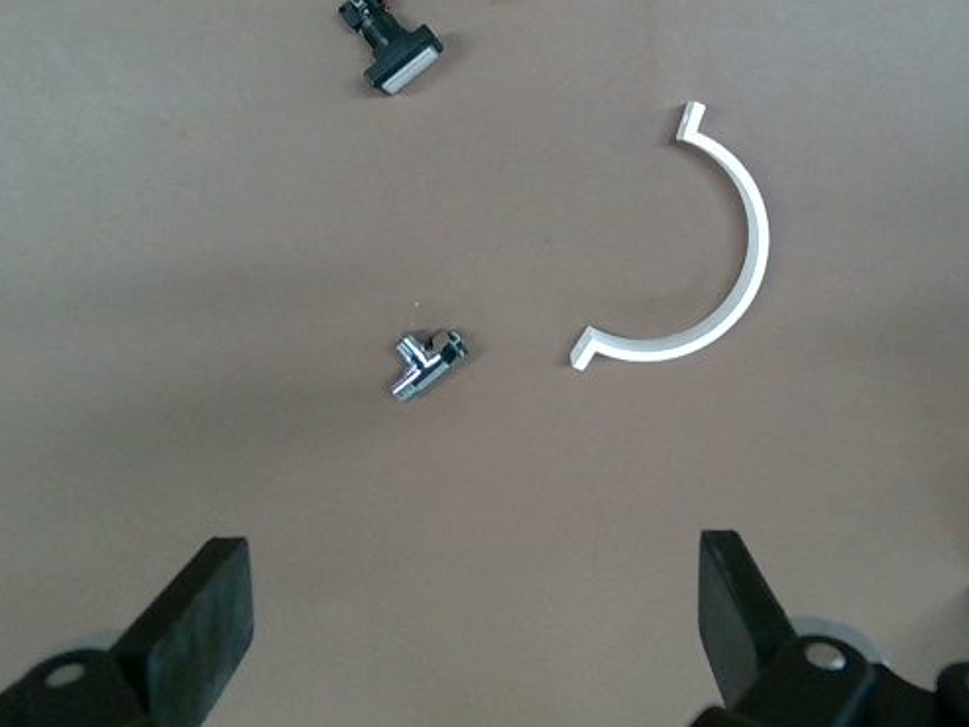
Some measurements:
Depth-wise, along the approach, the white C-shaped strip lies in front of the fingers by 35.7 cm.
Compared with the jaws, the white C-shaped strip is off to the right.
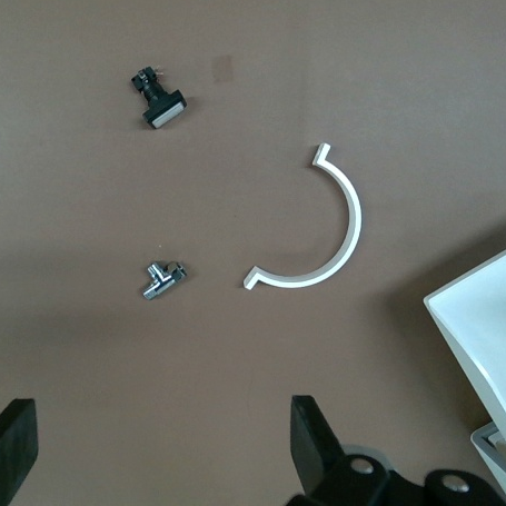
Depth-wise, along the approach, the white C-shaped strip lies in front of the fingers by 35.9 cm.
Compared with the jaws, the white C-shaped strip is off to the right.
